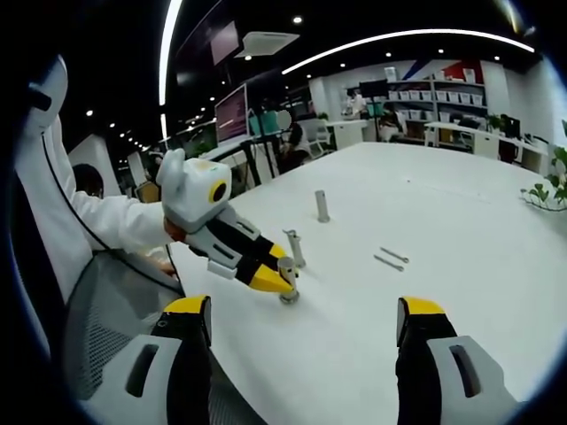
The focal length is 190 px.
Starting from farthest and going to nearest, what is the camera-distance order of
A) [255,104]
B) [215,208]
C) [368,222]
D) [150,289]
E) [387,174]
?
[255,104] > [387,174] > [368,222] > [150,289] > [215,208]

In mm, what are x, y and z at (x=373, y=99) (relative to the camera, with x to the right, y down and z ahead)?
(1588, -2391, 3060)

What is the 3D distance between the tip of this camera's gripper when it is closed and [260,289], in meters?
0.081

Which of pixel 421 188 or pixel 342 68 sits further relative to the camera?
pixel 342 68

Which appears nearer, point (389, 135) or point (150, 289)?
point (150, 289)

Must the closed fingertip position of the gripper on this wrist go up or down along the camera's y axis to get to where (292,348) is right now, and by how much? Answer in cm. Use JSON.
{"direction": "down", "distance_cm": 8.3}

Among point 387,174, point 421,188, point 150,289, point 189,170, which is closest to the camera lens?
point 189,170

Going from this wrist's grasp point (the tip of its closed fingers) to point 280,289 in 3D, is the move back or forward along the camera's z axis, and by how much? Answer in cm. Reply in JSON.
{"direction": "forward", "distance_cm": 7.1}

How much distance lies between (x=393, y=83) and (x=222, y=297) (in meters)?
5.836

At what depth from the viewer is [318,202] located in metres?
0.367

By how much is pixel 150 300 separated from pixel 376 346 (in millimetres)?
320

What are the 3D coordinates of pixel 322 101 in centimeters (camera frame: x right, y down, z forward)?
(84.9, -367.5, 514.9)

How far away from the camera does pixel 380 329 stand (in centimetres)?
16.6

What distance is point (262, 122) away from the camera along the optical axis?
180.3 cm

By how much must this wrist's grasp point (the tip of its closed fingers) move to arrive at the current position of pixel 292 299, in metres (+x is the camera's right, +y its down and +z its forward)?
(-0.007, 0.046, 0.104)

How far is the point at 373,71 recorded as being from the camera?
12.749ft

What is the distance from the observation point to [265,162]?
7.030ft

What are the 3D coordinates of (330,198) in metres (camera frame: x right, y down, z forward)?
(0.089, -0.047, 0.477)

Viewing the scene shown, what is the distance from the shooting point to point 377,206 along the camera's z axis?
1.279 feet

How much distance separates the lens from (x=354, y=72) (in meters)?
4.277

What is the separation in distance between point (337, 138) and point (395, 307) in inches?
143.61

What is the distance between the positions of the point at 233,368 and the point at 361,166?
2.267ft

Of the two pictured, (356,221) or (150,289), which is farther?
(356,221)

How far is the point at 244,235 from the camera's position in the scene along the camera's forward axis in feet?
0.731

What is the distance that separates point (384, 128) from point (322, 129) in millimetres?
1496

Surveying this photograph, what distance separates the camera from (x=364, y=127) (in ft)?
11.007

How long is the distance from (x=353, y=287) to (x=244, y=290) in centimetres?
15.9
